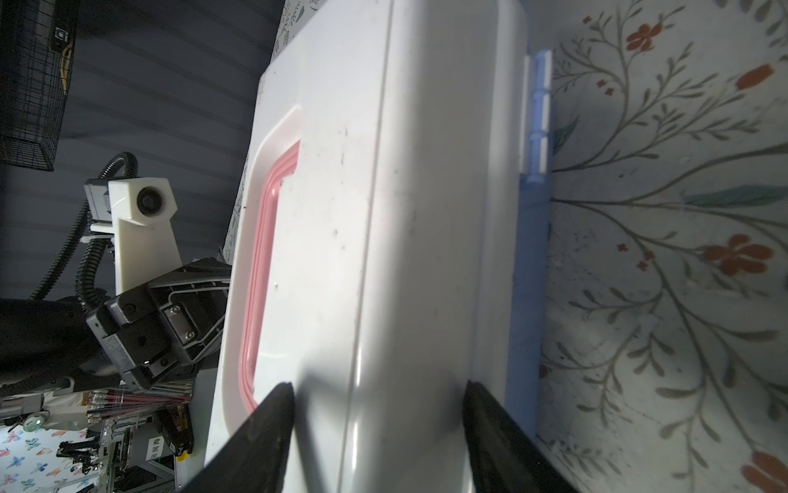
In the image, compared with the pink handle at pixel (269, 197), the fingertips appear lower.
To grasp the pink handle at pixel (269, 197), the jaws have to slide left.
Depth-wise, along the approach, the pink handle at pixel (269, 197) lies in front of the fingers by 8.7 cm.
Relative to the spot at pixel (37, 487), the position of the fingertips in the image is higher.
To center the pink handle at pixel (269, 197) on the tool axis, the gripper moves 6.0 cm to the left and 3.8 cm up.
